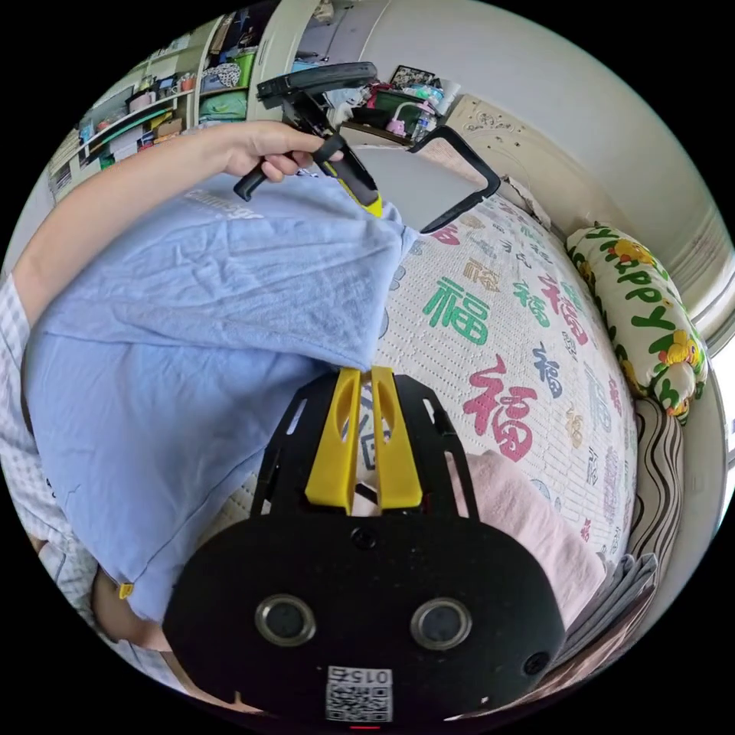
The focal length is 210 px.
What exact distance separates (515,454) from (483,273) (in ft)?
0.997

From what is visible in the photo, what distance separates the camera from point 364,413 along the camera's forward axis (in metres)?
0.177

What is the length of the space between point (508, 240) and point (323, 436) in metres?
0.733

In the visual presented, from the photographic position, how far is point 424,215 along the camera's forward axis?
1.195 feet

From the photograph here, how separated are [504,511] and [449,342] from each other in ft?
0.598

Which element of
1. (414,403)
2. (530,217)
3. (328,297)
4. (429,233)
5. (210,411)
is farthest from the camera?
(530,217)

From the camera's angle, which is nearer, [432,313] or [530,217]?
[432,313]

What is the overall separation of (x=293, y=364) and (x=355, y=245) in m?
0.169

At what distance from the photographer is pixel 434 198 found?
0.441 m

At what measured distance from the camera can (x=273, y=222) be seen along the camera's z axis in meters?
0.230

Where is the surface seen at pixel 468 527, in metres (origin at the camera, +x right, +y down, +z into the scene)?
(0.026, 0.041, 0.044)

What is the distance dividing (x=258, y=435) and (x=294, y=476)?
100 mm

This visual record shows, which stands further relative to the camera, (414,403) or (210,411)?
(210,411)

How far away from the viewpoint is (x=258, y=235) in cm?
21.7

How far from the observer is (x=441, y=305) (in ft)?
0.861

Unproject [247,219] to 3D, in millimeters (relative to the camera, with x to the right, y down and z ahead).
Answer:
(-167, -210, 225)

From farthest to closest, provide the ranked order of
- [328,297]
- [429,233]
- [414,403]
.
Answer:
[429,233], [328,297], [414,403]

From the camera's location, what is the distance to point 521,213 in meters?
0.812

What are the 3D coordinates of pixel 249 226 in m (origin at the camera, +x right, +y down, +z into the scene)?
(-0.158, -0.192, 0.221)

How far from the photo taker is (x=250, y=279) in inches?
7.43

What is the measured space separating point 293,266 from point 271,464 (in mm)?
207

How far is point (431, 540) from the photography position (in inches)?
1.68

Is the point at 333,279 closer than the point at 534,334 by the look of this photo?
Yes
